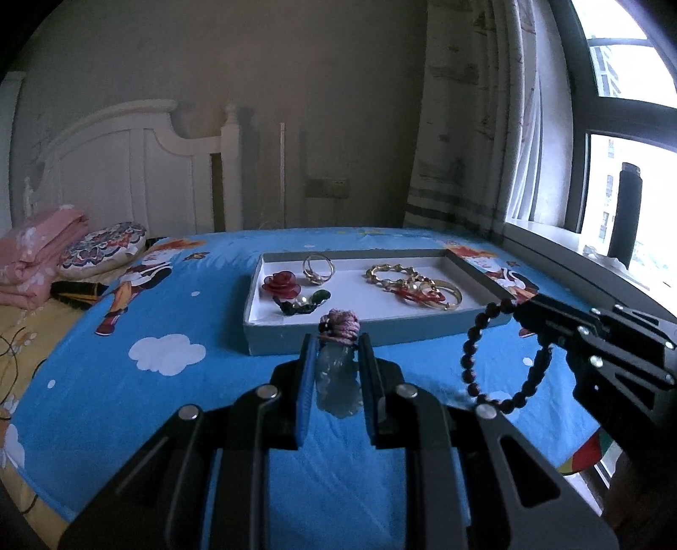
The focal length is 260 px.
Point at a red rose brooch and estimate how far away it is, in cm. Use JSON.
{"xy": [283, 285], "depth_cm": 29.4}
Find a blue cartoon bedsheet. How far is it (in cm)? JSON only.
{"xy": [160, 344], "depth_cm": 21.3}
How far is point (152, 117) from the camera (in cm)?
71.6
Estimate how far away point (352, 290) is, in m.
0.329
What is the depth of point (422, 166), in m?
0.787
